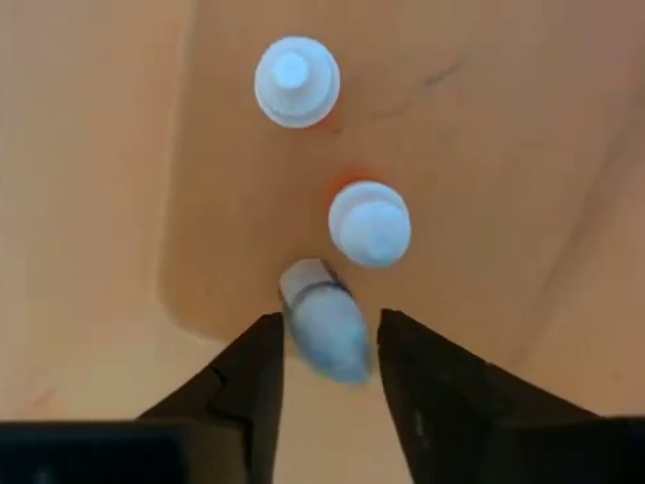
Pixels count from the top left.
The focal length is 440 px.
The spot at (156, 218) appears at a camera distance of 13 cm.
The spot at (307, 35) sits 12 cm from the camera.
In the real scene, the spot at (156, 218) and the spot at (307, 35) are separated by 7 cm, point to point.
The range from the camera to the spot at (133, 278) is 14 cm.
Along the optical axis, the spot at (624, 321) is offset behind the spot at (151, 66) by 2 cm.
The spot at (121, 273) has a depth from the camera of 14 cm.
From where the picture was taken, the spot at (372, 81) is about 12 cm away.
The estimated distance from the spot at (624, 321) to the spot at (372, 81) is 11 cm.
